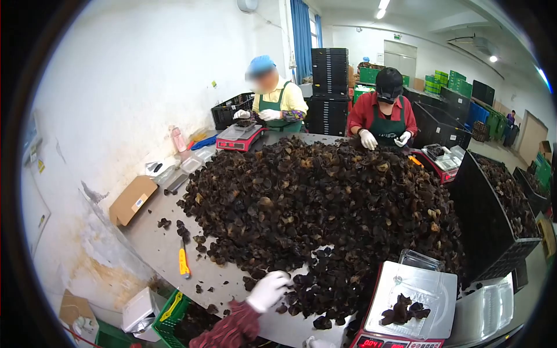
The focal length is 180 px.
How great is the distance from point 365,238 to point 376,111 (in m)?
0.894

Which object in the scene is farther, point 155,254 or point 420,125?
point 420,125

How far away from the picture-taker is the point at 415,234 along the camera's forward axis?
50.4 cm

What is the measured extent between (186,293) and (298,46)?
181.61 inches

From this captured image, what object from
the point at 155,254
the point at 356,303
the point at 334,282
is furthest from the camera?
the point at 155,254

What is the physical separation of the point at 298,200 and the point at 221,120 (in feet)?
4.835

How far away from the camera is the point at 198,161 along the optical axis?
1.129 m

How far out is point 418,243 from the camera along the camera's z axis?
1.597 feet

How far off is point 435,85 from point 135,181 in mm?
7267

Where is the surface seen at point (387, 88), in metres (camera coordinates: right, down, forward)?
(0.542, -0.552, 0.828)

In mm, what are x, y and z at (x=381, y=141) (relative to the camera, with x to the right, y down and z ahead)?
(628, -298, 1151)

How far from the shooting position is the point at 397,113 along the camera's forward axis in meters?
1.023

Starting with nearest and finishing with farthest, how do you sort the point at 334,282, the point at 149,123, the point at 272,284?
the point at 272,284 → the point at 334,282 → the point at 149,123

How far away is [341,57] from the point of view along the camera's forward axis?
7.567 feet

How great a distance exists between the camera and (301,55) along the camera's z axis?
348.7 centimetres

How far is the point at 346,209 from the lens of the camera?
62.4cm

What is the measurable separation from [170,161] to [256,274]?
3.862ft

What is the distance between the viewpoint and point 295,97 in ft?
4.396

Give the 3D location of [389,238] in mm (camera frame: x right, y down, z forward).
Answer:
(329, 190, 533)

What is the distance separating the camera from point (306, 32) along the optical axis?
3265 mm

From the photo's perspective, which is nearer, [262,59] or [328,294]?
[328,294]

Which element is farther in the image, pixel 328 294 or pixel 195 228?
pixel 195 228

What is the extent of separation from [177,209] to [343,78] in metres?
2.971
